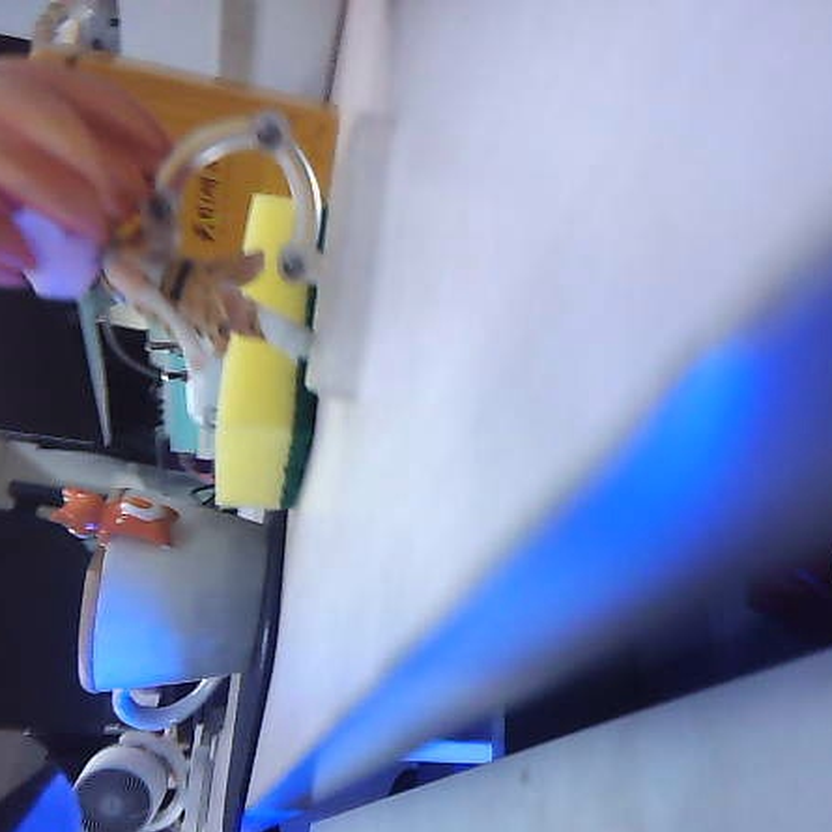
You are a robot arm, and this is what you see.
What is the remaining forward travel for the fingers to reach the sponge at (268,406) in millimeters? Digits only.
186
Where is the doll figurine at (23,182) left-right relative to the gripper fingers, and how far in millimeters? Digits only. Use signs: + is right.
-81
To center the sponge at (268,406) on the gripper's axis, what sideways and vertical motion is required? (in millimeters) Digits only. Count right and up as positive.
(-66, -56)
